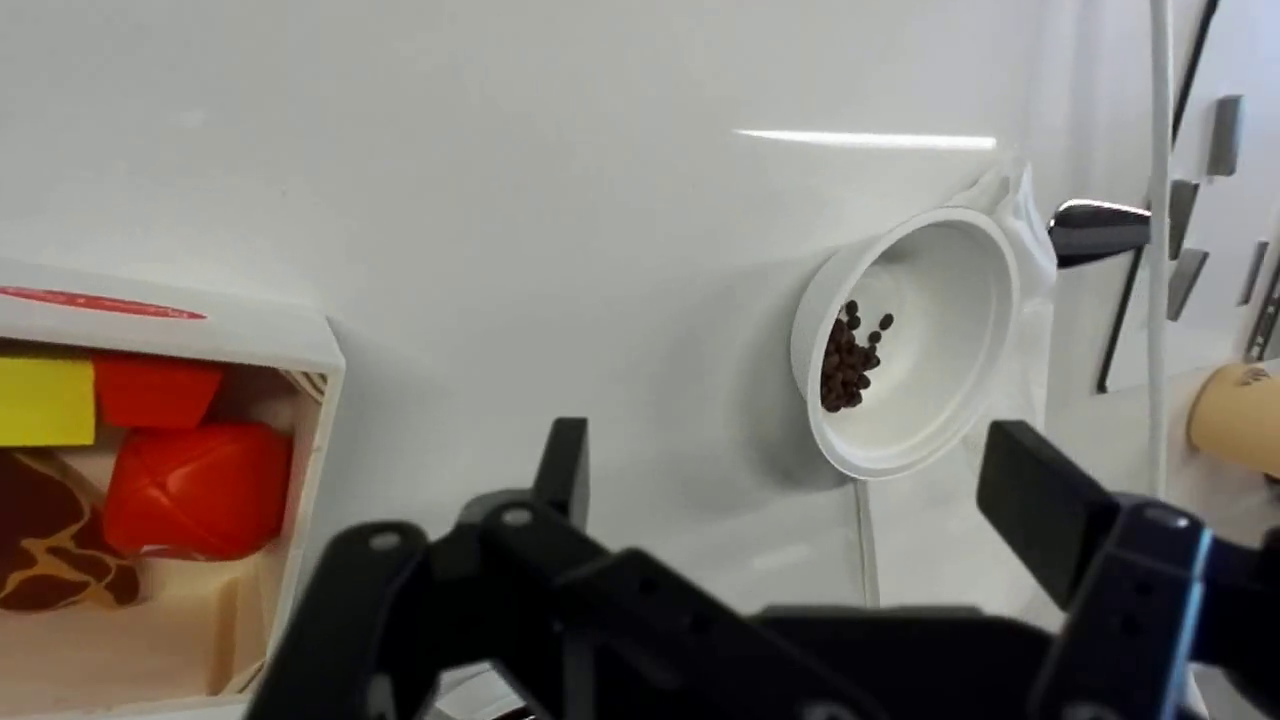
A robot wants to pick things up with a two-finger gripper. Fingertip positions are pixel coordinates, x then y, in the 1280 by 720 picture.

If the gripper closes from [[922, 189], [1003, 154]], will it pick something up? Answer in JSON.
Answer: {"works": false, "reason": "finger_hits_object"}

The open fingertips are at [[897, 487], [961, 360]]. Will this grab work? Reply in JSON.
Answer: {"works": false, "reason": "finger_hits_object"}

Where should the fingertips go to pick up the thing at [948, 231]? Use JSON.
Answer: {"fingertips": [[807, 462], [872, 322]]}

